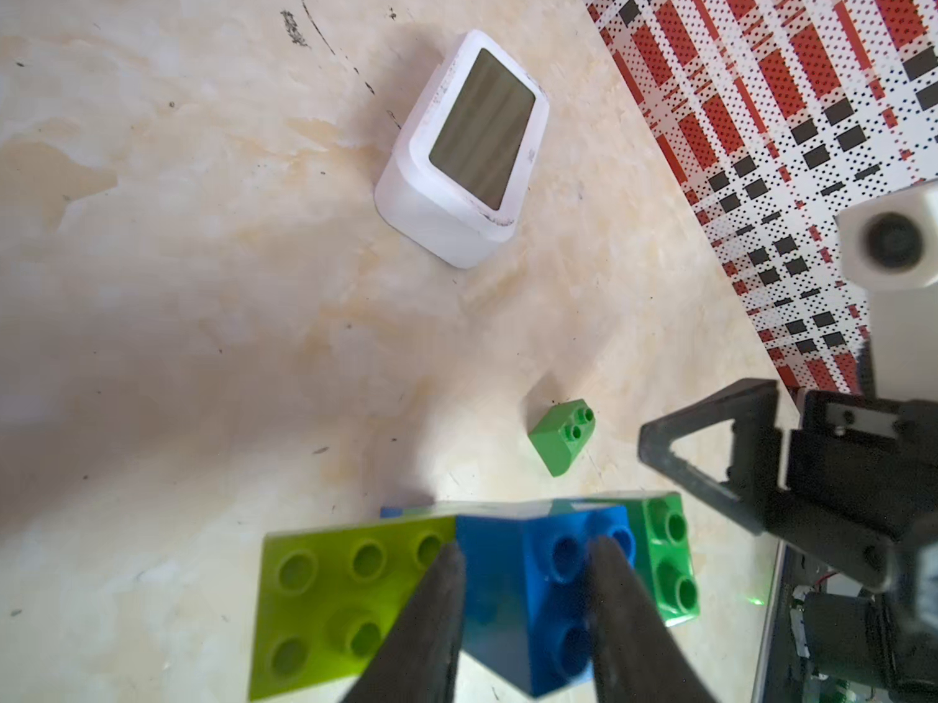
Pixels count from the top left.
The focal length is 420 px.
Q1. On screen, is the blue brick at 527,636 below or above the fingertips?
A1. below

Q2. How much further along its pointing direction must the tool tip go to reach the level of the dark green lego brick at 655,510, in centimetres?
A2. around 2.7 centimetres

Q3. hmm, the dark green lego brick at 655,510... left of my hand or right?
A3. right

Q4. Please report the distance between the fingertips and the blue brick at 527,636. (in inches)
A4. around 0.6 inches

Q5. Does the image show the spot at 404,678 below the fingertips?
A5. yes

